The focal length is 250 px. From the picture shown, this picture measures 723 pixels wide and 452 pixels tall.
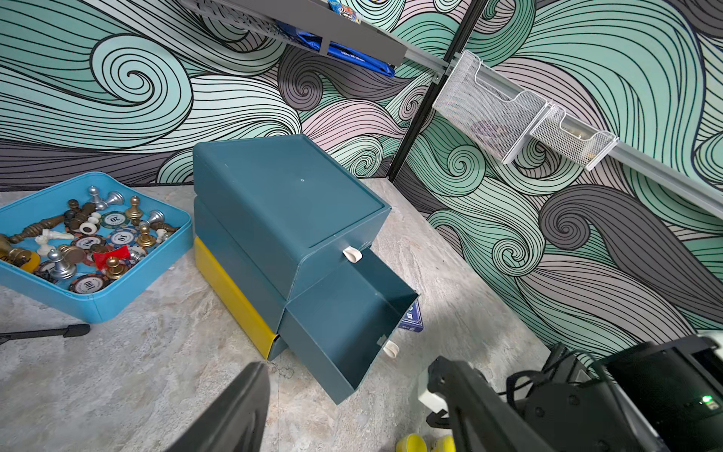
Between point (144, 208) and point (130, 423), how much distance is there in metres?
0.322

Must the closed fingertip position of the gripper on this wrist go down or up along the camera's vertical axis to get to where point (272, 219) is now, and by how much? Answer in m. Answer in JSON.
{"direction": "up", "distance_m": 0.060}

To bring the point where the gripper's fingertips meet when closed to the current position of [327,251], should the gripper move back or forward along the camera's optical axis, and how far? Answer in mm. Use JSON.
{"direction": "forward", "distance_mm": 191}

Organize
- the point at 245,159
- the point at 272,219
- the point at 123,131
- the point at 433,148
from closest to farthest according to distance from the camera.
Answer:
the point at 272,219
the point at 245,159
the point at 123,131
the point at 433,148

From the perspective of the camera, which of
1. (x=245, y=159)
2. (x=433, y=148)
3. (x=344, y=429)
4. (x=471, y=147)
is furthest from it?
(x=433, y=148)

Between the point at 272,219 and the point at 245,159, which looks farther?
the point at 245,159

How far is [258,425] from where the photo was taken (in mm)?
86

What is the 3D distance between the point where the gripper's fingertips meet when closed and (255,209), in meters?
0.219

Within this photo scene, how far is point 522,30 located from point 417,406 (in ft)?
2.659

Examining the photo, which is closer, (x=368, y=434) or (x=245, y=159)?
(x=245, y=159)

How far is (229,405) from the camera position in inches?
2.78

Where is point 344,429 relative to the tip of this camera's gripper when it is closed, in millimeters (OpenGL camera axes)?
(-18, -213, -261)

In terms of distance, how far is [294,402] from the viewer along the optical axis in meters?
0.357

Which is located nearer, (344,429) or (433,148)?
(344,429)

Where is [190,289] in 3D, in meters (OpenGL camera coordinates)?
(-0.272, -0.091, -0.411)

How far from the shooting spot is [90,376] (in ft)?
0.984

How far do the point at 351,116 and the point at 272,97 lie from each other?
0.236 meters

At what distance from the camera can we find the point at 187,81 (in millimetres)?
481

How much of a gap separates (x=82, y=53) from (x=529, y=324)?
110.4cm

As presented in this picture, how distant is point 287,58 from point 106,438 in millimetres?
632

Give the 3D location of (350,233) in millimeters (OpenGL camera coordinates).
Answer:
(-9, -5, -304)

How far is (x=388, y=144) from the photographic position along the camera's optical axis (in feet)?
2.880

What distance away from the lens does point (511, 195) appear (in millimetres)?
698

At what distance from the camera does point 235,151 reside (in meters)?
0.321

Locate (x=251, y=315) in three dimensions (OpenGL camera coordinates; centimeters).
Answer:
(-14.9, -11.2, -35.4)

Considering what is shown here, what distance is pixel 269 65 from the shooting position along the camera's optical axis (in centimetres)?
53.6

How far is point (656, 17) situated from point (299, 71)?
69.7 centimetres
